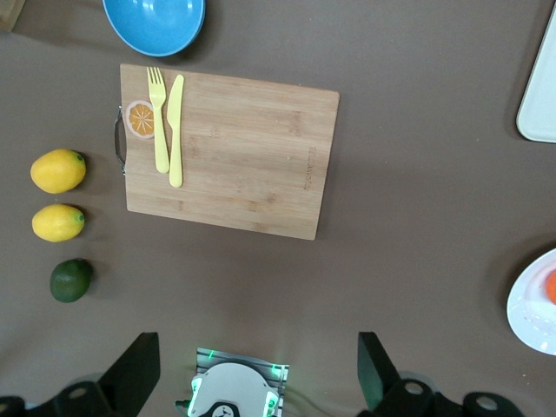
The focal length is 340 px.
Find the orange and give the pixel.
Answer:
(551,287)

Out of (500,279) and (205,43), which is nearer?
(205,43)

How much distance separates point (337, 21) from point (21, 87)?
0.506m

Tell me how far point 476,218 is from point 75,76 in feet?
2.207

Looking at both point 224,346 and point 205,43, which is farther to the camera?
point 224,346

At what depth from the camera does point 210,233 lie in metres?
0.594

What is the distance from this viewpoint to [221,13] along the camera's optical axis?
1.543 ft

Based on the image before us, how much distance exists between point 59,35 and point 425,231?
646 millimetres

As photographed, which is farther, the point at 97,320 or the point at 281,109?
the point at 97,320

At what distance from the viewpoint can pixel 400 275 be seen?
584 millimetres

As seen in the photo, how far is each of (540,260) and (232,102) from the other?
1.751 ft

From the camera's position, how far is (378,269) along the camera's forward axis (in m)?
0.585

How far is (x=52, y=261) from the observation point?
0.654m

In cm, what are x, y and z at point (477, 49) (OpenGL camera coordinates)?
(26.6, 22.0, -45.2)

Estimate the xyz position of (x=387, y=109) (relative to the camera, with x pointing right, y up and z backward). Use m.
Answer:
(0.156, 0.150, -0.491)

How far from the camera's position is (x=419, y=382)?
0.106 meters

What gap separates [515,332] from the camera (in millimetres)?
574

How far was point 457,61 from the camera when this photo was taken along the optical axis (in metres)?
0.459

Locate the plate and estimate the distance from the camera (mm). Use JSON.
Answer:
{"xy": [528, 307], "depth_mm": 571}
